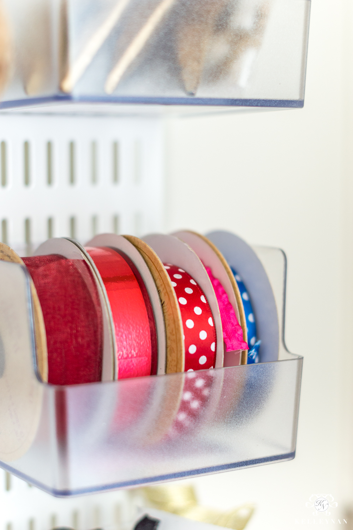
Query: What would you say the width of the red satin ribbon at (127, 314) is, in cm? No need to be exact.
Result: 2 cm
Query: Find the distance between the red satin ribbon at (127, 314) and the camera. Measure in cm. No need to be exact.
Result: 45 cm
